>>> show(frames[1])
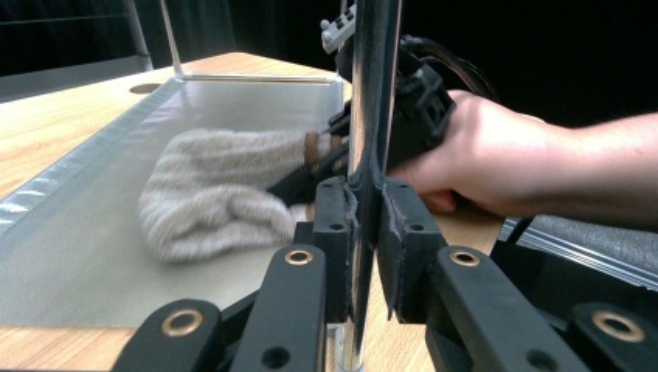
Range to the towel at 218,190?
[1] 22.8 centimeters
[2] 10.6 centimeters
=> 1
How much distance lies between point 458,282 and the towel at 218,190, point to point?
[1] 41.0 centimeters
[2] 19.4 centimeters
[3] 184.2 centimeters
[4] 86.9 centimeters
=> 2
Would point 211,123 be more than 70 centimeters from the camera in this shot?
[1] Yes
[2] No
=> 2
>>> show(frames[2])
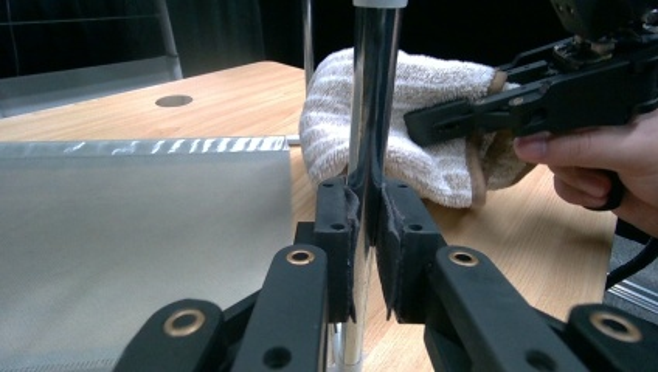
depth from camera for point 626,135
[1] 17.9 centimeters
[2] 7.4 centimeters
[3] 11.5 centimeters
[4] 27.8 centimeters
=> 1
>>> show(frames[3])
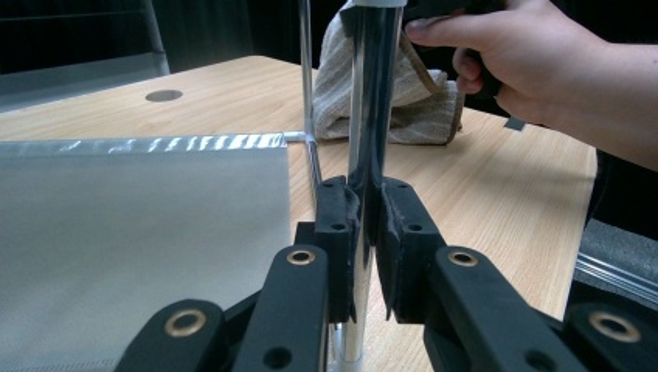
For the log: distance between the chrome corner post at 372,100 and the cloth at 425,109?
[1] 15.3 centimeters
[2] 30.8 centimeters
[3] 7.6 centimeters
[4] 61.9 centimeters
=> 2
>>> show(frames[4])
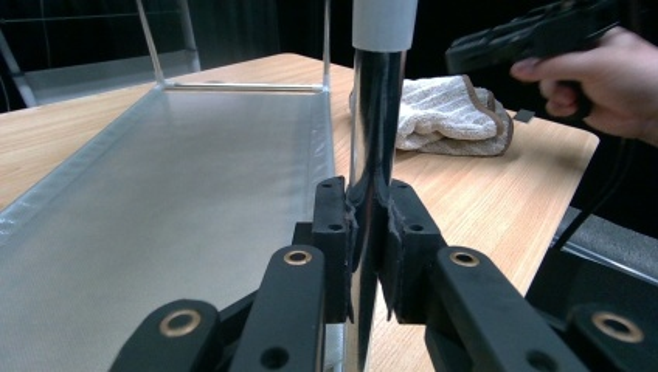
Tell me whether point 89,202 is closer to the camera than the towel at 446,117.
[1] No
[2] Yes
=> 2
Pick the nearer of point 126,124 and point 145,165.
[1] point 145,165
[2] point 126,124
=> 1
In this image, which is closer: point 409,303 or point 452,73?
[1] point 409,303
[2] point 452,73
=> 1
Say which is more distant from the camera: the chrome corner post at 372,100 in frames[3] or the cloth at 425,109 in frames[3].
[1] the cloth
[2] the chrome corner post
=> 1
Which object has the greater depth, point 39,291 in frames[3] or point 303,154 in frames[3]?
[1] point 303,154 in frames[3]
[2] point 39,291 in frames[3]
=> 1
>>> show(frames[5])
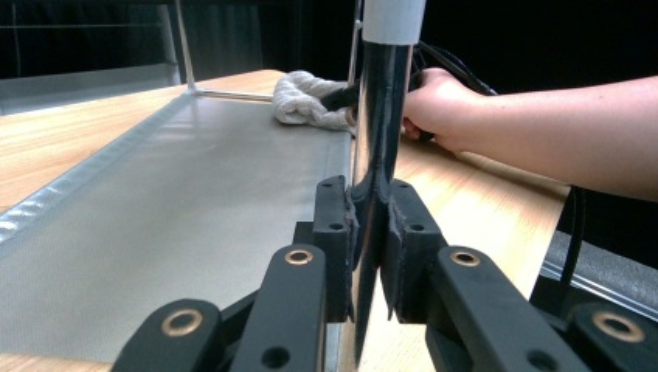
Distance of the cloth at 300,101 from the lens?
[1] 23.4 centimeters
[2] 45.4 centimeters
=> 2
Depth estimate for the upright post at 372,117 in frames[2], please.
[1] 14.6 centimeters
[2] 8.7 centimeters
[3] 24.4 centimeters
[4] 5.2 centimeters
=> 2
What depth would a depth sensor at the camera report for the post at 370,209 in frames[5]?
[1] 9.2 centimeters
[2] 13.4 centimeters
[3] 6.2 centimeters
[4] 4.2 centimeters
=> 1
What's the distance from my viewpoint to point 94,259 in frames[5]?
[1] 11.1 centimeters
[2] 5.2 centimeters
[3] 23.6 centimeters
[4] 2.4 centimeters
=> 3
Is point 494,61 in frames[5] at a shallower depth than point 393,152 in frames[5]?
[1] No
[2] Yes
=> 1
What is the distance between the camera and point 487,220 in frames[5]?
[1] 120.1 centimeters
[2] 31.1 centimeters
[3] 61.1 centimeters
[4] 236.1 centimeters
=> 2
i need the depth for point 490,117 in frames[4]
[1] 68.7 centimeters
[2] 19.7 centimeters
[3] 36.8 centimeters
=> 3
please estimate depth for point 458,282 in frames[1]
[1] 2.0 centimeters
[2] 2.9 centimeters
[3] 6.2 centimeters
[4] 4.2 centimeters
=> 3
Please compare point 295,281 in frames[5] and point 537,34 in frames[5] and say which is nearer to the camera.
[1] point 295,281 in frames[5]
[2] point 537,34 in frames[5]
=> 1
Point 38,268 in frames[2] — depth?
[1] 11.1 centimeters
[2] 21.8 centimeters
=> 2
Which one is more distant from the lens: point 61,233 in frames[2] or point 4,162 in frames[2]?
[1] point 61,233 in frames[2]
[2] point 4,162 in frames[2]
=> 2
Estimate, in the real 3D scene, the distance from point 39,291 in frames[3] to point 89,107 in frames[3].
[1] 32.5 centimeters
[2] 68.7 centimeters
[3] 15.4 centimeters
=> 1
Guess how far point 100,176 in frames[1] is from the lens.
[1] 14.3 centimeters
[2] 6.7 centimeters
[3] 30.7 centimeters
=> 3
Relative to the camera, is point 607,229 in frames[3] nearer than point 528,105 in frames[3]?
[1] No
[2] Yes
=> 1
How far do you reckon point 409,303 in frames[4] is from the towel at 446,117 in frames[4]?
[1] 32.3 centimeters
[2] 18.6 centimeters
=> 1
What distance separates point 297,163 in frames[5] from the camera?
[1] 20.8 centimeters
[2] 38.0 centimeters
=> 2
